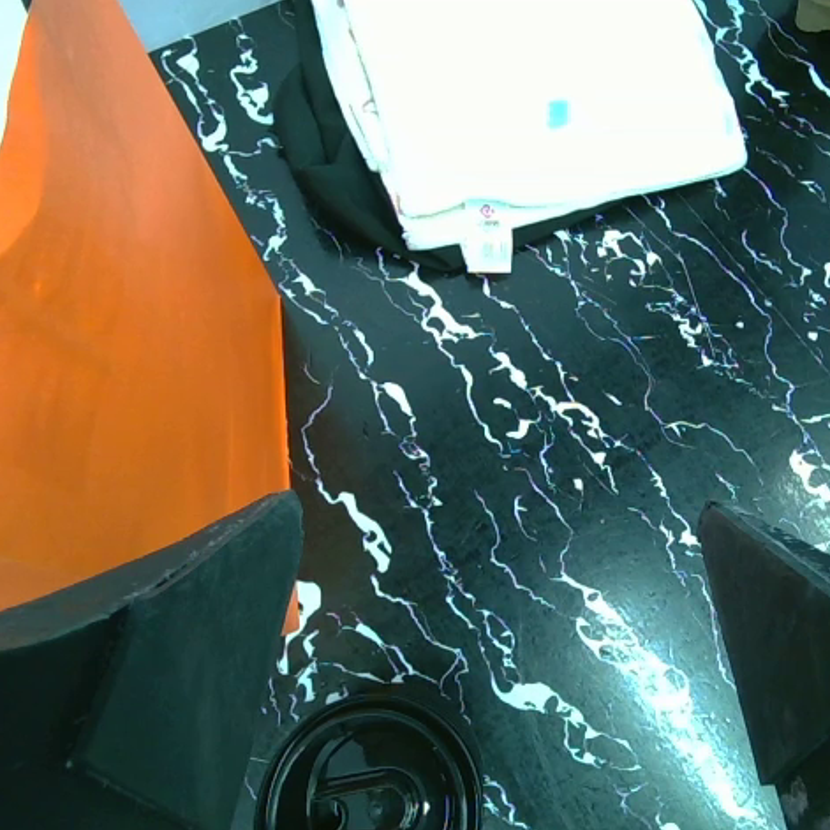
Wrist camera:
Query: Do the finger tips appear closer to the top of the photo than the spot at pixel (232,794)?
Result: yes
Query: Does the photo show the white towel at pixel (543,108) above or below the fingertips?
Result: above
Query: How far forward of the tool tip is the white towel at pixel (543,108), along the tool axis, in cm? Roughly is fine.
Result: 39 cm
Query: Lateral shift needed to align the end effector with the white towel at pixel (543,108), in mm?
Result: 20 mm to the right
